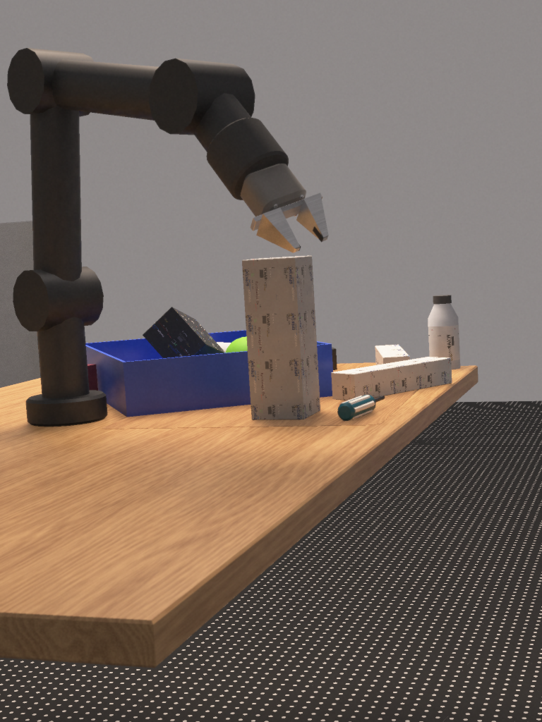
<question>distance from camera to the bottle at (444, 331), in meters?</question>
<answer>1.87 meters</answer>
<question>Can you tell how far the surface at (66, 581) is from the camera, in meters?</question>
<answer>0.78 meters</answer>
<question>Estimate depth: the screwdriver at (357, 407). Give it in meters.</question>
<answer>1.40 meters</answer>
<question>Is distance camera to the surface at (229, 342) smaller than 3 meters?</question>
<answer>yes</answer>
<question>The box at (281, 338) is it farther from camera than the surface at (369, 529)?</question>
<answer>no</answer>
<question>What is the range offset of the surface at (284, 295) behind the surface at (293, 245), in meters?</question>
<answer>0.22 meters</answer>
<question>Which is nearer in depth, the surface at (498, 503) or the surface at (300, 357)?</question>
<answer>the surface at (300, 357)</answer>
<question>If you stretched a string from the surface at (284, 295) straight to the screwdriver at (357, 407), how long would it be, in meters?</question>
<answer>0.17 meters</answer>
